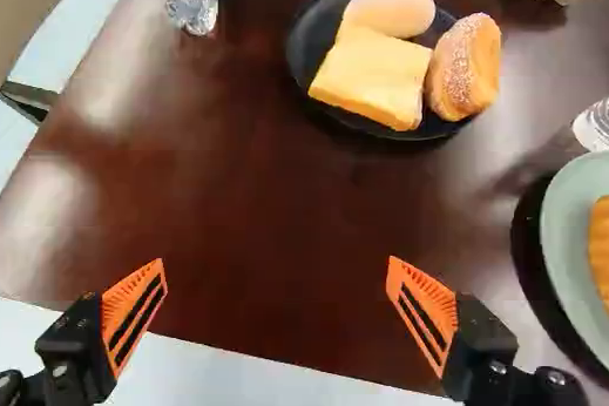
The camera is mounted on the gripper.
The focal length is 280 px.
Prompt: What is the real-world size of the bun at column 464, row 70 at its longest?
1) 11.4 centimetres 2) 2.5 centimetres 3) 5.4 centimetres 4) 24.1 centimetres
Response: 1)

